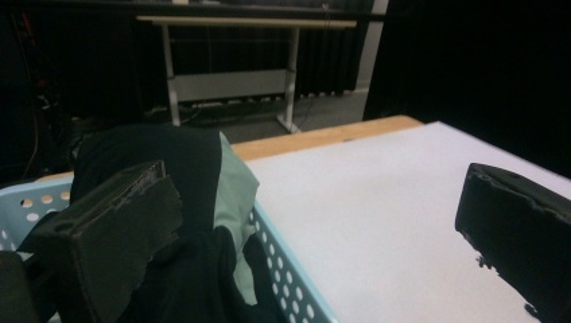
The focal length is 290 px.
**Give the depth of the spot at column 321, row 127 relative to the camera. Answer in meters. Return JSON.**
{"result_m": 2.11}

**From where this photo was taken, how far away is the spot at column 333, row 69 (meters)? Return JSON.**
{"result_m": 2.61}

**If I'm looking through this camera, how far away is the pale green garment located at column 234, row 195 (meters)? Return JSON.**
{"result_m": 0.23}

